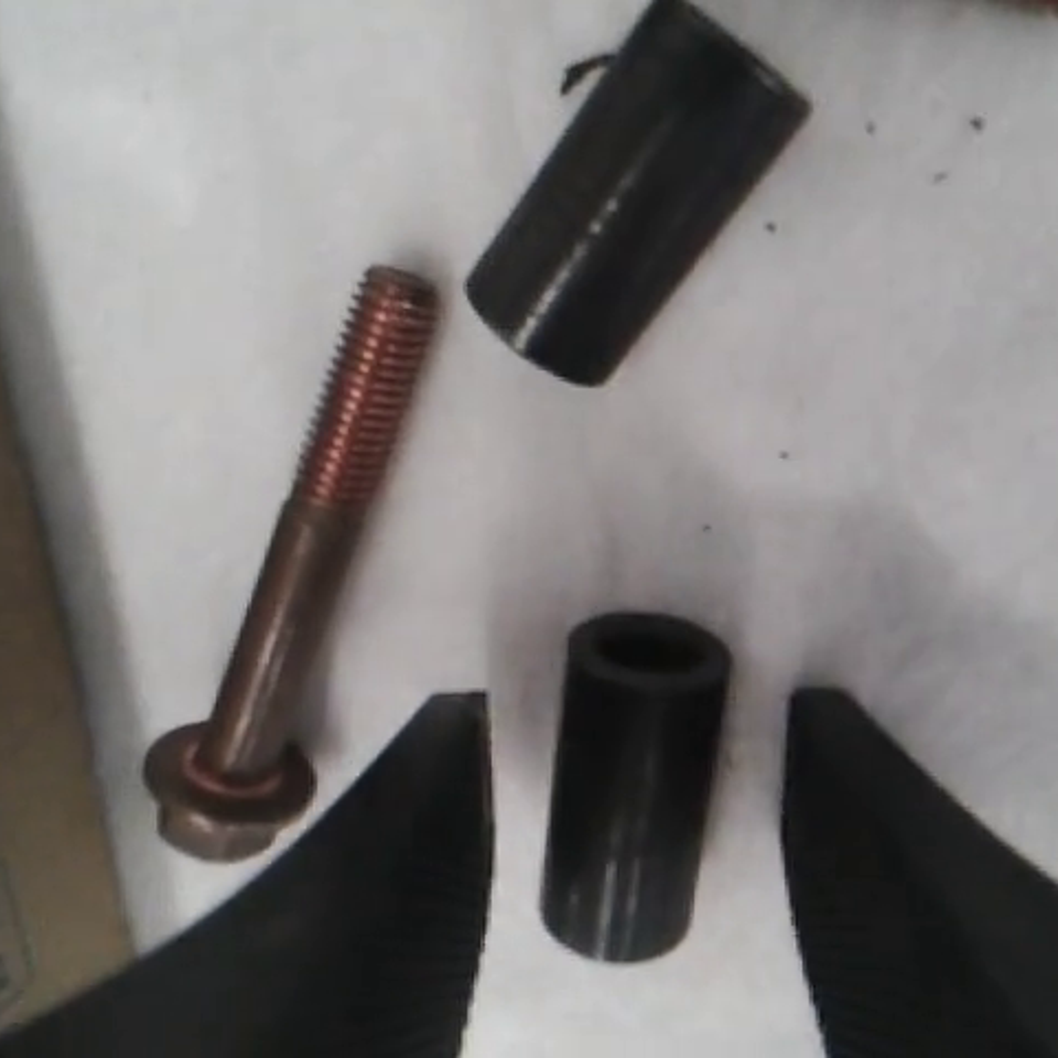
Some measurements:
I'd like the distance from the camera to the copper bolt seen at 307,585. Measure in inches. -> ~4.8 in
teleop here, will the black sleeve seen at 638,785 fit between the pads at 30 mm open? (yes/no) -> yes
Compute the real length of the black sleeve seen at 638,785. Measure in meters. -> ~0.036 m
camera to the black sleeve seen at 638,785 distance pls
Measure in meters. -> ~0.110 m
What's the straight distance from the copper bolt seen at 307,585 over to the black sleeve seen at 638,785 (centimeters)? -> ~4.3 cm
